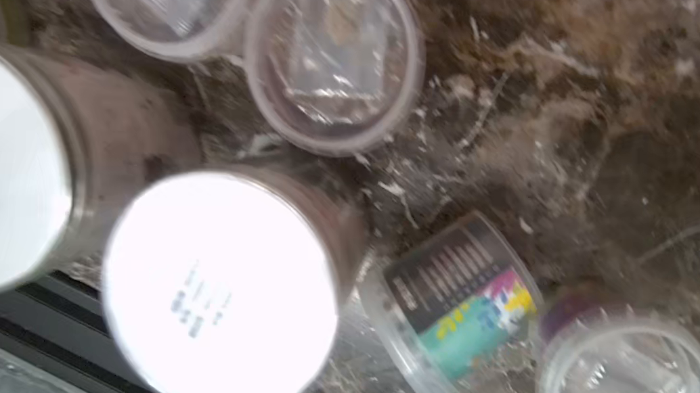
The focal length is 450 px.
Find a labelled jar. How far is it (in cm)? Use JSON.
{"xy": [453, 300], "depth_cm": 19.5}
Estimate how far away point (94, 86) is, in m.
0.177
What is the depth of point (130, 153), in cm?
18.5
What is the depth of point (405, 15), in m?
0.168
